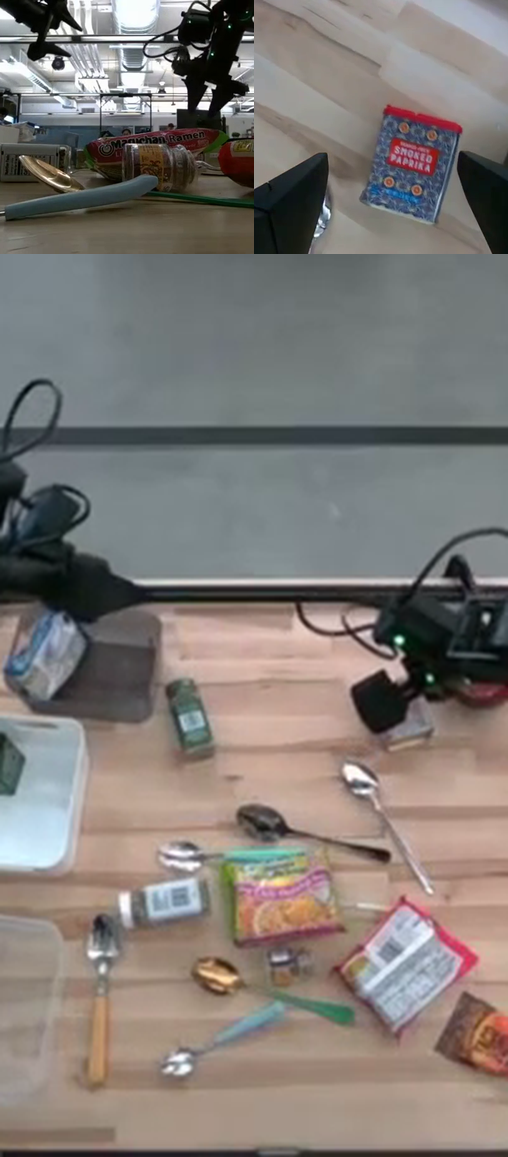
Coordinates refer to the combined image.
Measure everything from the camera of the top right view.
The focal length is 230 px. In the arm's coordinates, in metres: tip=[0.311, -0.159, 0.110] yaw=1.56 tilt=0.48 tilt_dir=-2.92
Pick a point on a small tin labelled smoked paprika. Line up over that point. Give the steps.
Small tin labelled smoked paprika: at (412, 168)
Going straight down, the gripper lands at: (400, 158)
Offset right in the picture ≈ 0.009 m
Offset up in the picture ≈ -0.008 m
Picture right, in the arm's axes = (cos(yaw), sin(yaw)) = (cos(1.56), sin(1.56)) = (0.011, 1.000)
Picture up, in the arm's axes = (-sin(yaw), cos(yaw)) = (-1.000, 0.011)
Move = offset right · picture right + offset up · picture up = 0.009 · (0.011, 1.000) + (-0.008) · (-1.000, 0.011) = (0.008, 0.009) m
Goal = tip + move = (0.311, -0.159) + (0.008, 0.009) = (0.319, -0.150) m
Length of the move = √(0.008² + 0.009²) = 0.012 m
Lined up before moving (within 0.02 m)? 0.012 < 0.02, so yes
